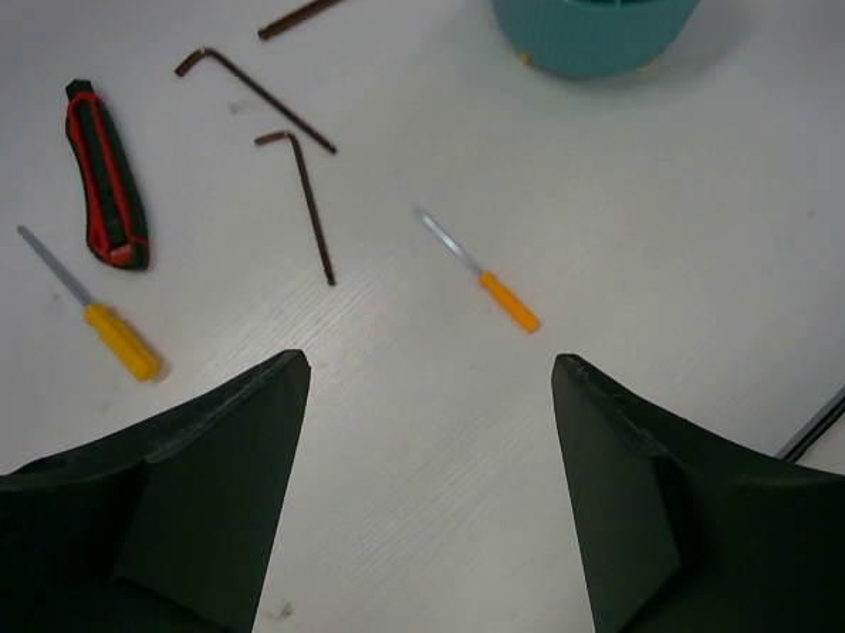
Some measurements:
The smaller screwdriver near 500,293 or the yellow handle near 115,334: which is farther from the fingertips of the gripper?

yellow handle

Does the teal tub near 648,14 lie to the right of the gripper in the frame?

Yes.

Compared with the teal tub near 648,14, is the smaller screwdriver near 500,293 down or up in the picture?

down

